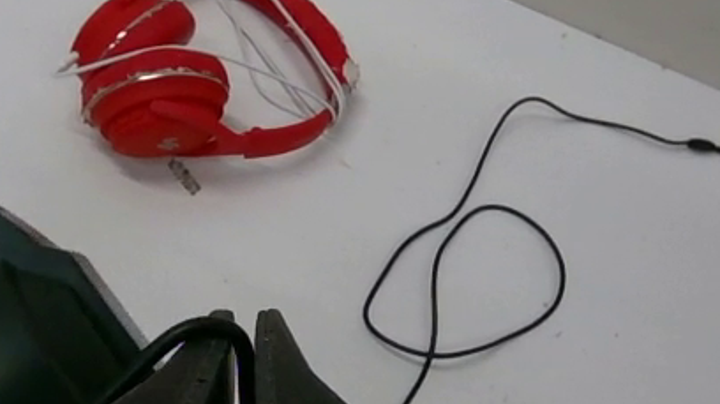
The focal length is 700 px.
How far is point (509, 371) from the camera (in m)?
0.440
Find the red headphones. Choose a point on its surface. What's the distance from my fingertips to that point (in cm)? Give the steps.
Where the fingertips would meet: pixel (244, 325), depth ≈ 14.9 cm
Red headphones: pixel (156, 92), depth ≈ 41.2 cm
Ahead = object depth - fingertip depth = 41.2 - 14.9 = 26.3 cm
Right of the fingertips ≈ -6.3 cm
Down from the fingertips ≈ -10.5 cm
Total distance = √(ahead² + right² + down²) = √(26.3² + (-6.3)² + (-10.5)²) = 29.0 cm
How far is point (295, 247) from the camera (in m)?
0.458
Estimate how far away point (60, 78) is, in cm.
49.2
